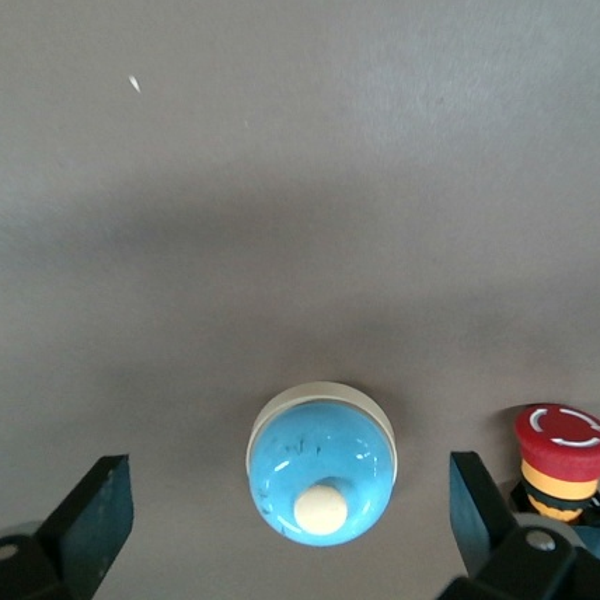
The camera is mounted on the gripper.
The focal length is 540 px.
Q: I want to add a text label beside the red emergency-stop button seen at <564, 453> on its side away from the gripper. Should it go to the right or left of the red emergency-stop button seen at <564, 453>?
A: right
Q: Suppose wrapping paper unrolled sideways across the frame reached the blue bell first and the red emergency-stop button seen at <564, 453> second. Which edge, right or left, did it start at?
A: left
